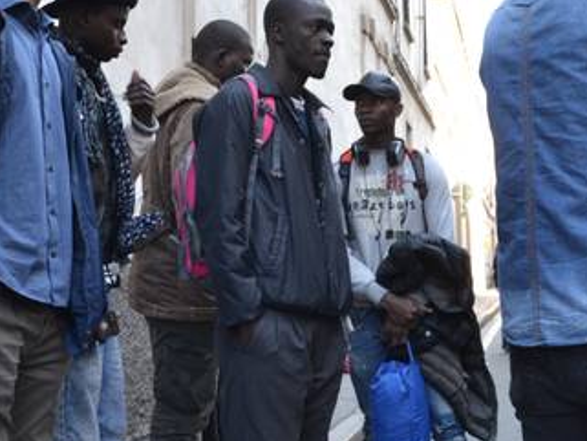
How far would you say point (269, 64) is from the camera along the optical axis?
11.2 ft

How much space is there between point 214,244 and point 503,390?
7.60m

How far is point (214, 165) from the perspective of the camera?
309cm

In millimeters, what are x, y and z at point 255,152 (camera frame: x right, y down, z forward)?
(-117, -207, 3126)

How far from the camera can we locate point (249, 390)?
3.02 m

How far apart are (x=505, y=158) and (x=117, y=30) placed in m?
1.64

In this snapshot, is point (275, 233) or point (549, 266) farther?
point (275, 233)

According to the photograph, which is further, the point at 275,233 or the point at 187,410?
the point at 187,410

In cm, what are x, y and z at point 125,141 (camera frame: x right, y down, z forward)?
(-56, -26, 343)

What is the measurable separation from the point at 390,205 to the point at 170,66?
3705 mm

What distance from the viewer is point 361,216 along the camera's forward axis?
465cm

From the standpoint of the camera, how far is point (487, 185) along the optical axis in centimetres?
5740

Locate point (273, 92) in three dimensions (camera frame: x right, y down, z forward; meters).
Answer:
(-0.06, -0.41, 3.25)

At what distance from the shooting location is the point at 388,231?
4589 millimetres

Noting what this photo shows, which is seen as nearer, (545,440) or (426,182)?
(545,440)

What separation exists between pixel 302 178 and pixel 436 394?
58.6 inches

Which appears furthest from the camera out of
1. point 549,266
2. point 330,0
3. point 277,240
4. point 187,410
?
point 330,0

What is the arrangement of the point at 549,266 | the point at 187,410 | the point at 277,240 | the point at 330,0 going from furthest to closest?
the point at 330,0 → the point at 187,410 → the point at 277,240 → the point at 549,266

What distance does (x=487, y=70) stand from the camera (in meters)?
2.61

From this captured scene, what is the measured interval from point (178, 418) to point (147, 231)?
2.71ft

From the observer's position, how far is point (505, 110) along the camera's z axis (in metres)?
2.54

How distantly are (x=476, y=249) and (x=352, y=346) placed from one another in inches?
1791

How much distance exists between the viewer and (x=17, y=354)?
2.63 metres
